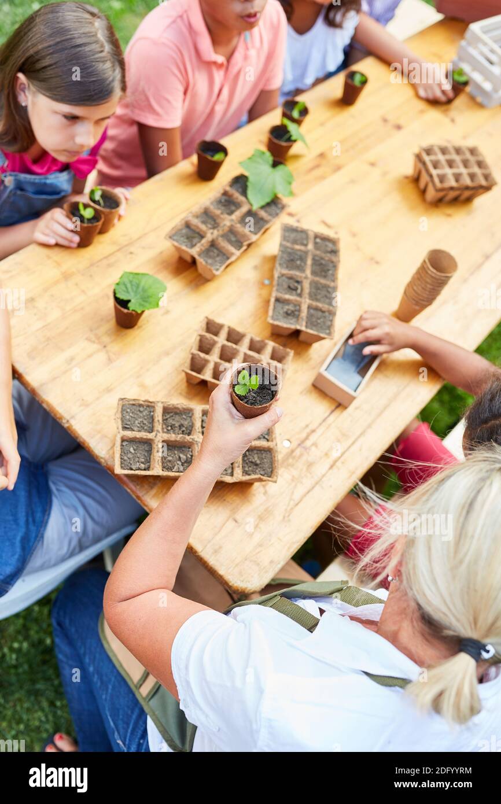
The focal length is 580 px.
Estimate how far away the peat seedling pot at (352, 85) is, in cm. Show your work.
Opposite edges: (360, 71), (342, 103)
Actual size ≈ 15.7 cm
Apparent size = √((360 − 342)² + (103 − 71)²) = 37 px
Depth = focal length × actual size / apparent size = 580 × 15.7 / 37 = 246.1 cm
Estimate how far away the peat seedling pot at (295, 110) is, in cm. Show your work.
Opposite edges: (281, 111), (308, 111)
Actual size ≈ 10.9 cm
Apparent size = 308 − 281 = 27 px
Depth = focal length × actual size / apparent size = 580 × 10.9 / 27 = 234.1 cm
